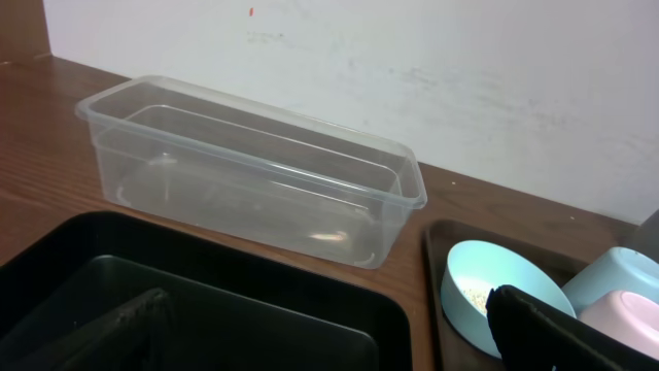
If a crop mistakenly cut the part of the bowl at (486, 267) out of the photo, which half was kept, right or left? left
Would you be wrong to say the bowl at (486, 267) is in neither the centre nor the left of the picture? no
